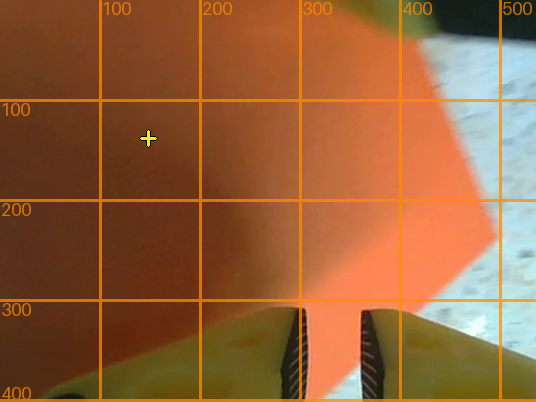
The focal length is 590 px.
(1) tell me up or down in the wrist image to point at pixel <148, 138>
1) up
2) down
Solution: 1
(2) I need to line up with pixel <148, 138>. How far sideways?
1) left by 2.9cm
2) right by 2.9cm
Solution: 1
